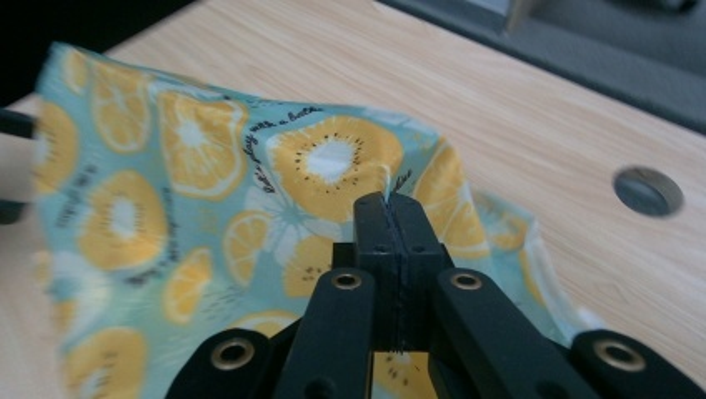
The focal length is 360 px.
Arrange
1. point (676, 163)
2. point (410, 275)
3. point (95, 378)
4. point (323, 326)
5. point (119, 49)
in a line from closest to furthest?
point (323, 326) → point (410, 275) → point (95, 378) → point (676, 163) → point (119, 49)

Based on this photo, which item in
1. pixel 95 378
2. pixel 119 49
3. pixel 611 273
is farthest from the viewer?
pixel 119 49

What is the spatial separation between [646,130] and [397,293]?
13.74 inches

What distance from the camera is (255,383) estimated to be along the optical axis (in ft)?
0.166

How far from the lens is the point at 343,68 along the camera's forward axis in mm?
387

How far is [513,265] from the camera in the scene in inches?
9.97

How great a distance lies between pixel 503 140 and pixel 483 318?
291 millimetres

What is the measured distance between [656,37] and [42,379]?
5.645 feet

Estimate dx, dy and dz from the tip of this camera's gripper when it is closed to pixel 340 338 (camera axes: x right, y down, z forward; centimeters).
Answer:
(-1.1, 1.5, -5.6)

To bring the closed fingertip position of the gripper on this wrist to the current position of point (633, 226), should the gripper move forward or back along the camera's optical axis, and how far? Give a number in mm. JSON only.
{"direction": "forward", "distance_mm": 155}

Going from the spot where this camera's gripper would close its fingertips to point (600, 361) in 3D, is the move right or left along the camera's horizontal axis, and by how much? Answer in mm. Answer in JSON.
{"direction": "right", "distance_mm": 29}

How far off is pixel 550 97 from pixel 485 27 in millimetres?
1108

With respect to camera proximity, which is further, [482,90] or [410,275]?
[482,90]

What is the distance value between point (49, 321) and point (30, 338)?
1.4cm

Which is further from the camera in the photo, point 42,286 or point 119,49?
point 119,49

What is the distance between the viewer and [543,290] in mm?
242

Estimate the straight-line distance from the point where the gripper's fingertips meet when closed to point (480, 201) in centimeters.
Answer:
19.7

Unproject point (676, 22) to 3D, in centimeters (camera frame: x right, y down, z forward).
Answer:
(113.0, -61.7, 125.7)

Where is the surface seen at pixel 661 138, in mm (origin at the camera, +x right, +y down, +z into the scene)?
(266, -52, 308)

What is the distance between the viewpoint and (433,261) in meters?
0.080

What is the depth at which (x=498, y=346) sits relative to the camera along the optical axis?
0.054 meters

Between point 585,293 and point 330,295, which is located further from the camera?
point 585,293

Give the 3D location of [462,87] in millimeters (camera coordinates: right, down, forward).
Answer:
(109, -111, 359)

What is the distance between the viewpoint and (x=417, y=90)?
361mm

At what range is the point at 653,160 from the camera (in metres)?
0.297

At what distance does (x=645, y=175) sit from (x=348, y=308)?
33.0cm

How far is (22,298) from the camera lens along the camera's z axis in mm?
269
